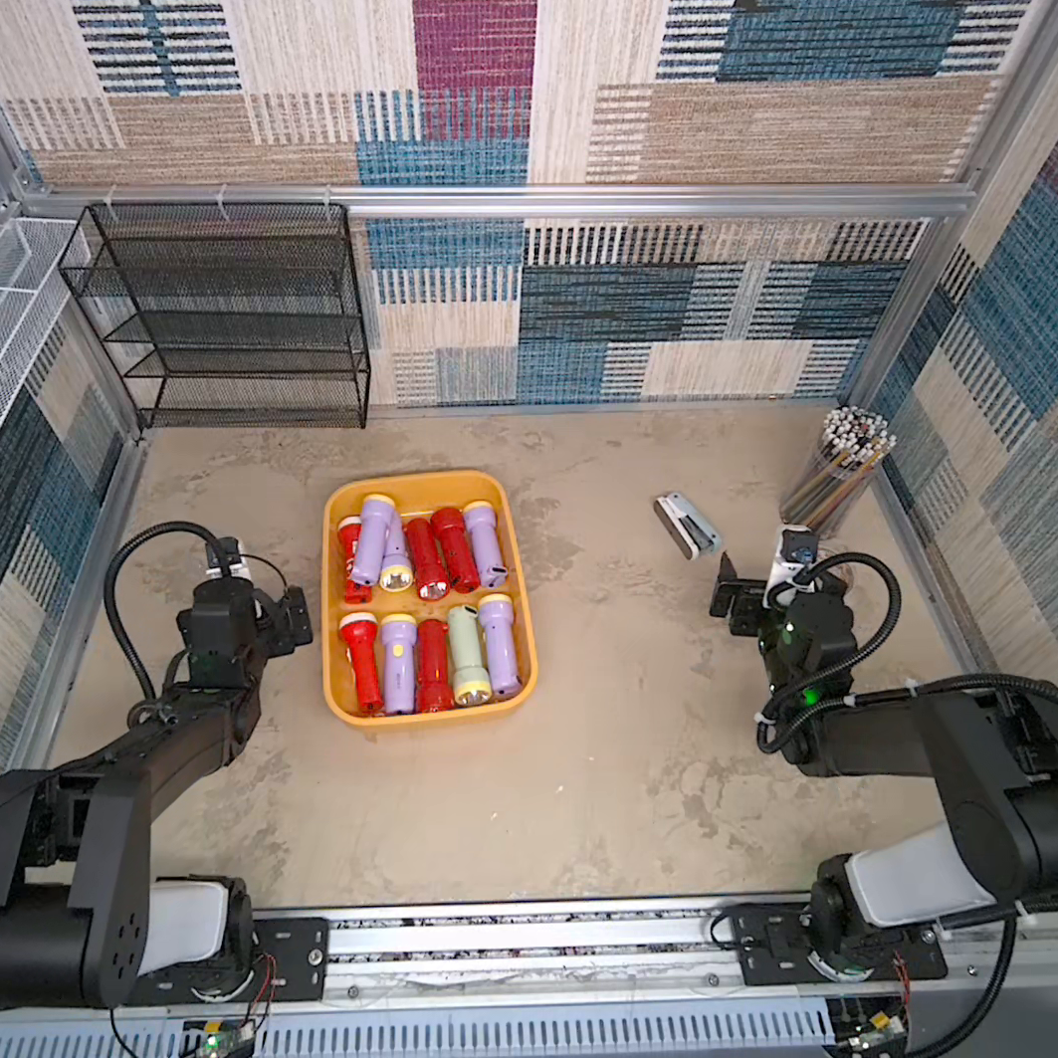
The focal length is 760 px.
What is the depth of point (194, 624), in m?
0.697
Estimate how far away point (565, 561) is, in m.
1.046
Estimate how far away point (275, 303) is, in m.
1.109
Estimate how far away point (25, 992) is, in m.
0.416
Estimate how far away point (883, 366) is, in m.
1.183
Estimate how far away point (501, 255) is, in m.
1.053
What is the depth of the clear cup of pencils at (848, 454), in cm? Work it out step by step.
Edges: (826, 498), (870, 410)
Actual span ≈ 12.2 cm
Span in pixels = √((870 - 826)² + (498 - 410)²) = 98 px
Depth = focal length · actual span / span in pixels = 760 · 12.2 / 98 = 94.6 cm
